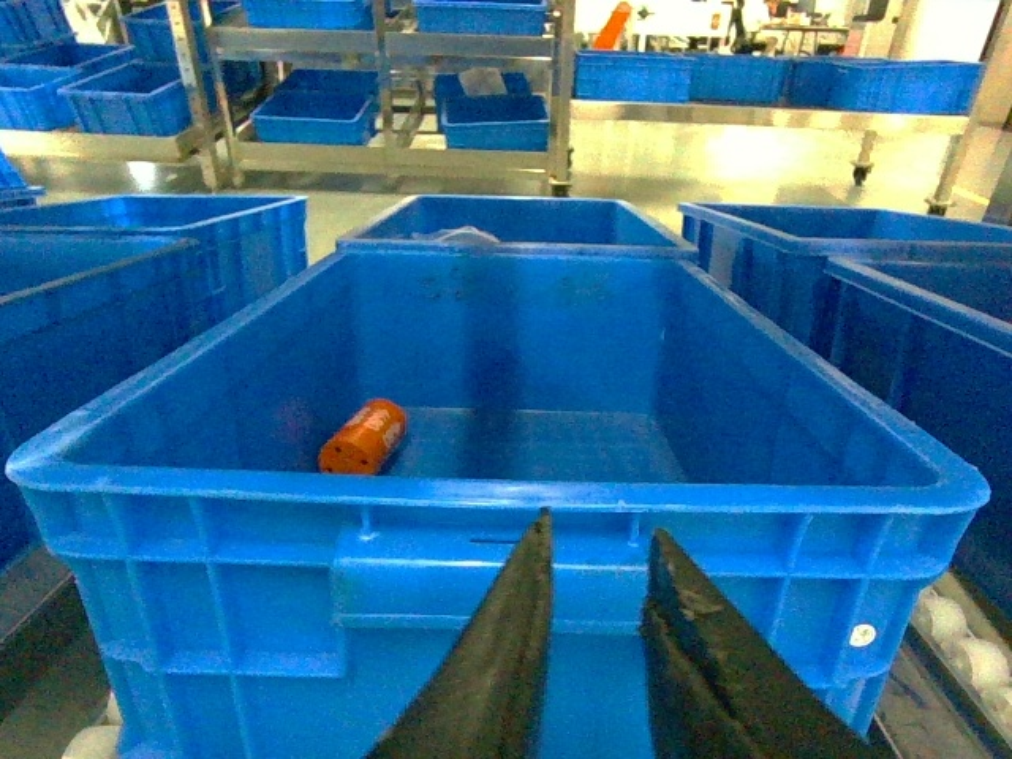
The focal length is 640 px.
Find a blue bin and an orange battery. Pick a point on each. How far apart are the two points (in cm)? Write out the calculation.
Blue bin: pixel (767, 252), depth ≈ 68.6 cm
Orange battery: pixel (370, 435), depth ≈ 50.0 cm
Difference across the image ≈ 42.8 cm
Depth difference = 68.6 - 50.0 = 18.6 cm
Total distance = sqrt(difference across the image^2 + depth difference^2) = sqrt(42.8^2 + 18.6^2) = 46.7 cm
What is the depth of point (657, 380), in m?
0.610
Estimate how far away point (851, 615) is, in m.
0.214
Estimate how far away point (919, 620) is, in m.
0.386
